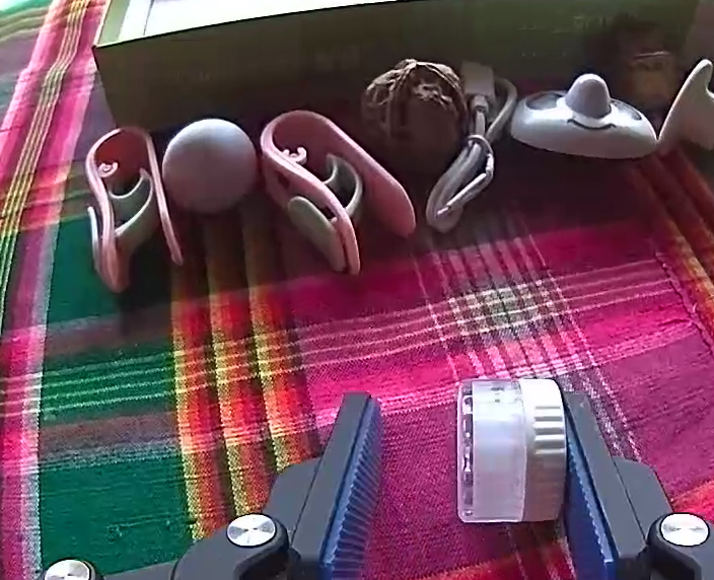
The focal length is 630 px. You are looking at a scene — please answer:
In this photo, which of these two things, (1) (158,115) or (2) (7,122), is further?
(2) (7,122)

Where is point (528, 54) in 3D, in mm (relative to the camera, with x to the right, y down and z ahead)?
(55, -78, 190)

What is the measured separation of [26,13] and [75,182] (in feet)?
0.506

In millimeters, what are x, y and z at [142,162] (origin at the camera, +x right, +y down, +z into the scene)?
(-61, -34, 166)

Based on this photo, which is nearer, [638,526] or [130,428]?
[638,526]

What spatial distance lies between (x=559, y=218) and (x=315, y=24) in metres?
0.090

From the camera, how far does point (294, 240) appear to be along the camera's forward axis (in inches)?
6.49

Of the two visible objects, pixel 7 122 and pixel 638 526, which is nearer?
pixel 638 526

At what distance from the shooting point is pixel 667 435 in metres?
0.124

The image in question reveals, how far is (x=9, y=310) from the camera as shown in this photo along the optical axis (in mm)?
156

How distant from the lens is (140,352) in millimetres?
147

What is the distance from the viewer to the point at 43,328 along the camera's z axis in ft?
0.500

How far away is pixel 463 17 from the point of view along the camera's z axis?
0.176 m

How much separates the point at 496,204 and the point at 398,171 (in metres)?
0.029

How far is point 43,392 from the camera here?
0.462ft

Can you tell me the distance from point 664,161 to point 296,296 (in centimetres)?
12.1

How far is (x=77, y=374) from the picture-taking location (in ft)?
0.471

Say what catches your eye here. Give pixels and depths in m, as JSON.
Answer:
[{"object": "grey ball", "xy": [210, 164], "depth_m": 0.157}, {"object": "brown nut", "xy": [413, 106], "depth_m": 0.154}, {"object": "open green-and-white box", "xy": [423, 41], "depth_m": 0.181}, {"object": "white lid", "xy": [548, 452], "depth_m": 0.101}]
